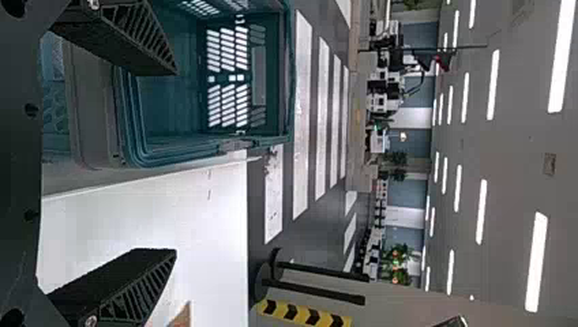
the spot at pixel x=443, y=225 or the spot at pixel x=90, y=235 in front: the spot at pixel x=90, y=235
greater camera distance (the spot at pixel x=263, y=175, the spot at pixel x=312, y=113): the spot at pixel x=312, y=113
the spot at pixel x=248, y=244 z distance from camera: 2.34 m
